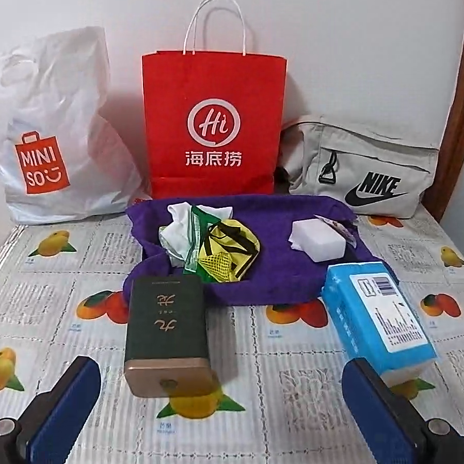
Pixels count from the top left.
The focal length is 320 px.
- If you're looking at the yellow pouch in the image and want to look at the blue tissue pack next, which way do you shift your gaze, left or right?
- right
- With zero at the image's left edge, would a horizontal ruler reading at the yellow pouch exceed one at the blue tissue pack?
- no
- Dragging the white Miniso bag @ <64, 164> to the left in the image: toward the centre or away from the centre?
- away from the centre
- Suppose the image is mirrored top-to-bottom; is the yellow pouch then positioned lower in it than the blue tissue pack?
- yes
